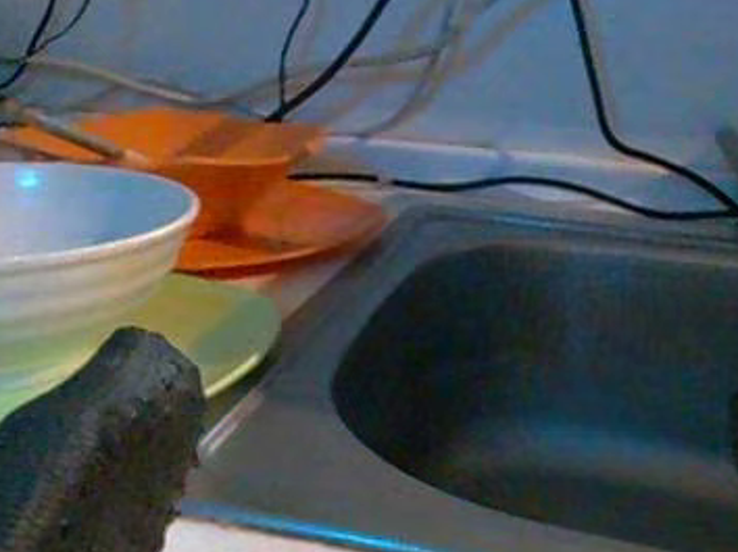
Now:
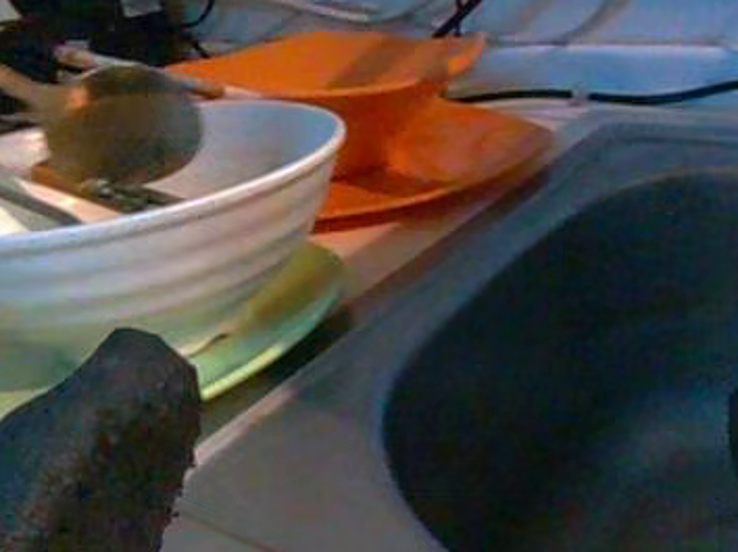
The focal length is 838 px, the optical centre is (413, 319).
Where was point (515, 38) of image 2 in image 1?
[328, 129]
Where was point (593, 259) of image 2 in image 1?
[424, 309]
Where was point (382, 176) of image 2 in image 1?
[240, 236]
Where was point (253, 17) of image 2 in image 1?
[71, 86]
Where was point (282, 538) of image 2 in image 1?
[313, 486]
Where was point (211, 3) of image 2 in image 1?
[22, 68]
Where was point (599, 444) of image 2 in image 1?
[426, 462]
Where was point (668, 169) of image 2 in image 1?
[472, 242]
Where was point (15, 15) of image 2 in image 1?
out of view
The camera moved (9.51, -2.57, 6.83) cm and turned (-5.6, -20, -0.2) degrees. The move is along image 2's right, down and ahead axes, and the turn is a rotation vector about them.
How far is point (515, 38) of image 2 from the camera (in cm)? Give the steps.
In image 1: (328, 129)
Lens distortion: small
With the camera's turn undone = (328, 129) rotated by (5.6, 20, 0.2) degrees = (628, 34)
Disparity in x = 628 - 515 = 113 px
Pixels from centre = 628 - 413 = 215 px
Depth = (focal length * move right - pixels from centre * move ahead) / disparity = (838 * 9.51 - 215 * 6.83) / 113 = (7969.38 - 1468.45) / 113 = 6500.93 / 113 = 57.5 cm
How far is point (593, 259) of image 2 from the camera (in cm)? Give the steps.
In image 1: (424, 309)
Lens distortion: small
With the camera's turn undone = (424, 309) rotated by (5.6, 20, 0.2) degrees = (732, 223)
Disparity in x = 732 - 593 = 139 px
Pixels from centre = 732 - 413 = 319 px
Depth = (focal length * move right - pixels from centre * move ahead) / disparity = (838 * 9.51 - 319 * 6.83) / 139 = (7969.38 - 2178.77) / 139 = 5790.61 / 139 = 41.7 cm
